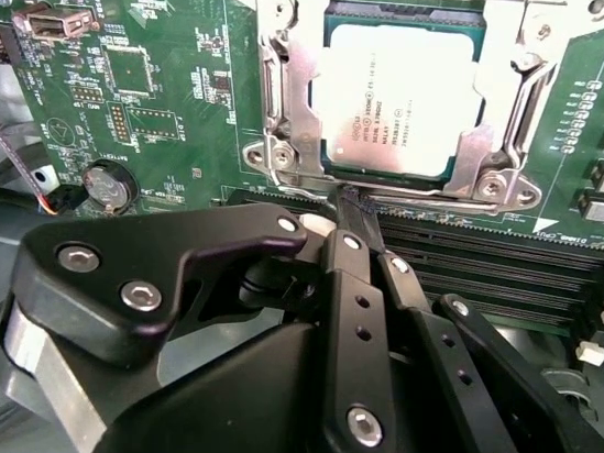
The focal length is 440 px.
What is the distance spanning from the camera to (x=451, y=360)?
0.088m

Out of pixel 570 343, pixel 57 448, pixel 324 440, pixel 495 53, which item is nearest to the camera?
pixel 324 440

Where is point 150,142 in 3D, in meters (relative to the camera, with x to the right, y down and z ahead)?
(-0.059, -0.033, 0.171)

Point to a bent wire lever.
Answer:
(517, 119)

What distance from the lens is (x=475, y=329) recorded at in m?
0.111

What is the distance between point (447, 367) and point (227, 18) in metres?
0.116

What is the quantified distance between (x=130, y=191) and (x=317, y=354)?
134 millimetres

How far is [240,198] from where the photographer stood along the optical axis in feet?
0.555

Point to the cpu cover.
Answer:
(506, 99)

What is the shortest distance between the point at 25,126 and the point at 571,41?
0.219 m

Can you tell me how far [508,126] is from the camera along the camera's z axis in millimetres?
124

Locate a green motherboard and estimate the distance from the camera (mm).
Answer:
(153, 109), 162 mm

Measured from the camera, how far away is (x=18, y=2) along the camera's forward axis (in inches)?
5.96

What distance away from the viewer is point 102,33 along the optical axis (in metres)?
0.149

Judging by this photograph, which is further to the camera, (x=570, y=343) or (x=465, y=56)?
(x=570, y=343)

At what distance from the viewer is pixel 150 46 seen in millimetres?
147

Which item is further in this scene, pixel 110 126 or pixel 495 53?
pixel 110 126

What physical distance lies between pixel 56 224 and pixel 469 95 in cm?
10.6

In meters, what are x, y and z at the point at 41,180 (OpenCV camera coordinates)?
(-0.131, -0.023, 0.222)

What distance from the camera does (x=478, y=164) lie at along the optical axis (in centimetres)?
13.2
